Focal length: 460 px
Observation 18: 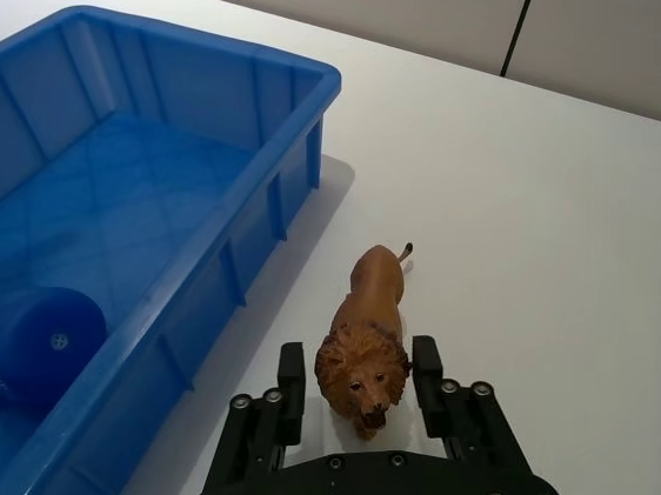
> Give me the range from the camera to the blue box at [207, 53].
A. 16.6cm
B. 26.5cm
B
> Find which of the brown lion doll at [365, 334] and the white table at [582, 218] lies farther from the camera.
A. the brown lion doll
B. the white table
B
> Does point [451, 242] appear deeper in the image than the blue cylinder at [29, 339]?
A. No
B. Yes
B
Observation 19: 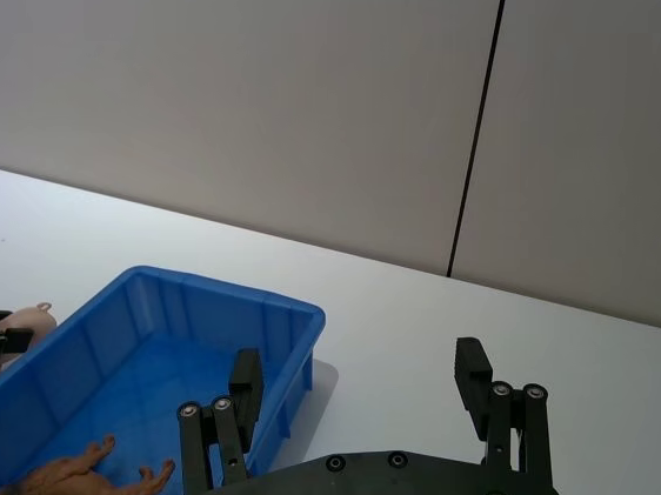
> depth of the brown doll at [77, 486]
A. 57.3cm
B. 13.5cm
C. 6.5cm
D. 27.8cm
D
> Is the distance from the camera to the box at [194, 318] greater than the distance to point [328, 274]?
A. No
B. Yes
A
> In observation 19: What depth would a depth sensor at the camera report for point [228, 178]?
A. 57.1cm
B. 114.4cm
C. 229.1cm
A
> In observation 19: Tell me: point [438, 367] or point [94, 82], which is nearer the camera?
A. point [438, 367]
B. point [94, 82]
A
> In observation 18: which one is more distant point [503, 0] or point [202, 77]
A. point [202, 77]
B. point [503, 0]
B
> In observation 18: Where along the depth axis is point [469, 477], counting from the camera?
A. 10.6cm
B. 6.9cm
A
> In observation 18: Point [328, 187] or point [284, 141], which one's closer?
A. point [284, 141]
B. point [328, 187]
A
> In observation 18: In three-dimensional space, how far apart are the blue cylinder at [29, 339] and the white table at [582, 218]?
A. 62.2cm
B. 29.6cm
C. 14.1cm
B
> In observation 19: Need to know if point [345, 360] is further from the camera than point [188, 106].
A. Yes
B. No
B
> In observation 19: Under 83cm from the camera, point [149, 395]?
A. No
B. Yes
B
